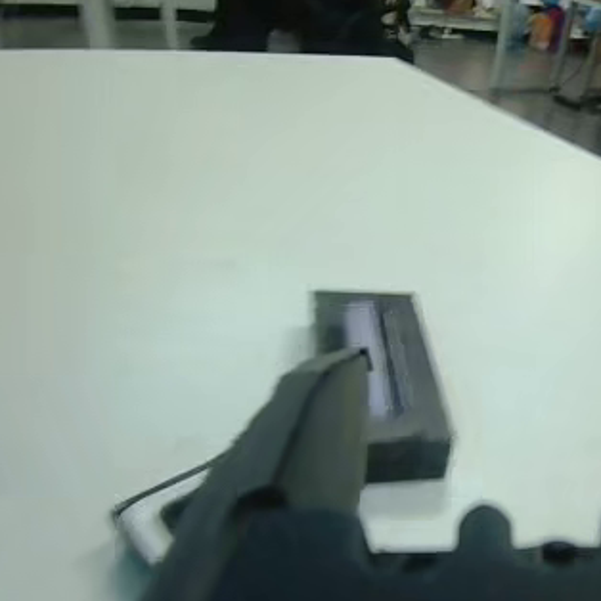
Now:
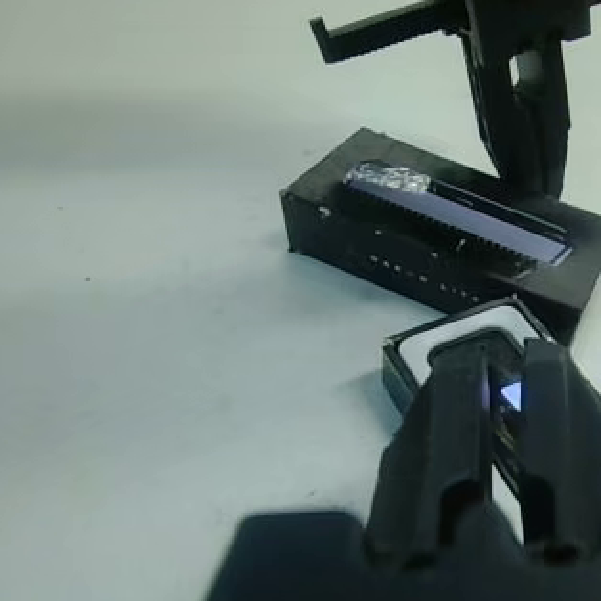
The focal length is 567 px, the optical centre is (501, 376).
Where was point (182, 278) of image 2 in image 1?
out of view
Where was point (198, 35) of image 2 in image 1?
out of view
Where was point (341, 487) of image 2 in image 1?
out of view
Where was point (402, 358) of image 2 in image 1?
[121, 529]
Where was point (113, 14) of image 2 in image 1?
out of view
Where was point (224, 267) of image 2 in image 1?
out of view
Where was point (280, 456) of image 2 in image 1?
out of view
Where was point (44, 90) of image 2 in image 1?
out of view
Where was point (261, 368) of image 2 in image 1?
out of view
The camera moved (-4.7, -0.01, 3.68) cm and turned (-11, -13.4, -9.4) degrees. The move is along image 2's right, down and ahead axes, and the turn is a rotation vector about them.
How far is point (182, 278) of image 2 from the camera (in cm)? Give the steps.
In image 1: out of view, so can't triangulate
Depth: about 19.6 cm
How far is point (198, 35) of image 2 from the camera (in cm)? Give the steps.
In image 1: out of view, so can't triangulate
Depth: about 30.1 cm
